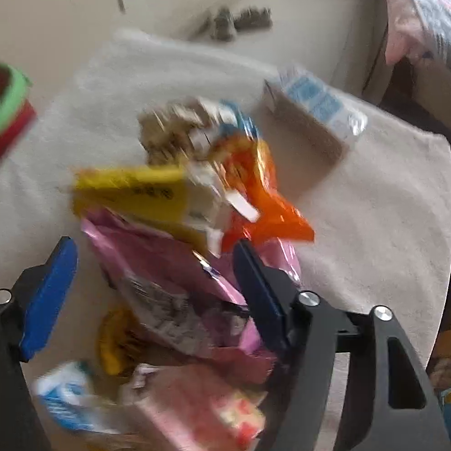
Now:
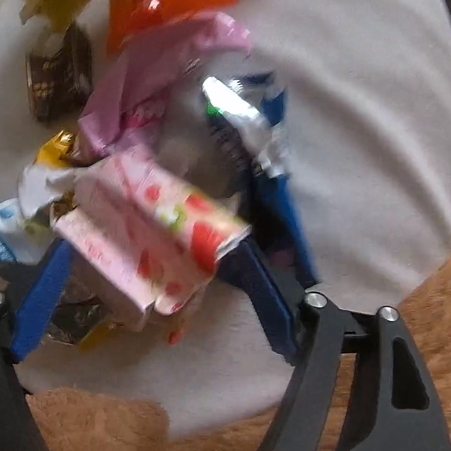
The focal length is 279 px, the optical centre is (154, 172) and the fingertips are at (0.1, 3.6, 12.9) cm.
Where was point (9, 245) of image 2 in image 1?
[82, 412]
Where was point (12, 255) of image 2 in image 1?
[83, 421]
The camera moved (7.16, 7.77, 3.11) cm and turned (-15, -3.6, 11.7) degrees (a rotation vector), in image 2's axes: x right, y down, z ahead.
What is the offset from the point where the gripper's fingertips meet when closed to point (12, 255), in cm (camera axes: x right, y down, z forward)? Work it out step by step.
Match in image 1: (83, 421)
Lens distortion: too large to triangulate
Depth by eye ~ 13.5 cm
Right of the camera ~ -7.9 cm
Down from the camera ~ 4.6 cm
Offset = (right, down, depth) - fingertips = (-7.9, 4.6, 13.5) - (0.1, 3.6, 12.9) = (-8.0, 1.0, 0.6) cm
Between the fingers? no
